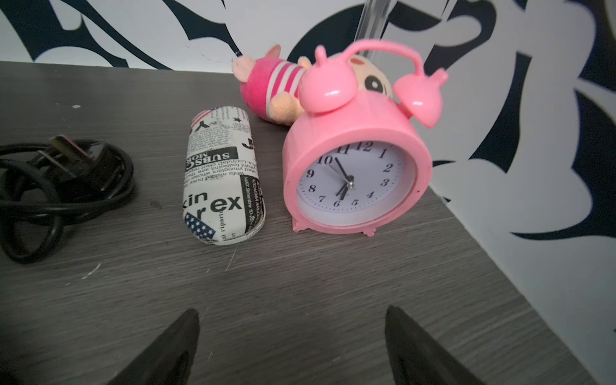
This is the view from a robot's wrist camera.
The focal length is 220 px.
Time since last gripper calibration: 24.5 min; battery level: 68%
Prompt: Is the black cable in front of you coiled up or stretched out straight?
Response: Coiled up

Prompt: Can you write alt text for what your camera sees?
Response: A pink twin-bell alarm clock, a newsprint-patterned case, a plush toy and a black cable on a dark wood-grain tabletop.

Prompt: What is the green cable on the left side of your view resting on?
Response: The cable is black, not green, and it rests on a dark wood-grain surface.

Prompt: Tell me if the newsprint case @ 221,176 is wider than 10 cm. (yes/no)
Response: no

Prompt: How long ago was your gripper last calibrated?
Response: 24.5 minutes ago

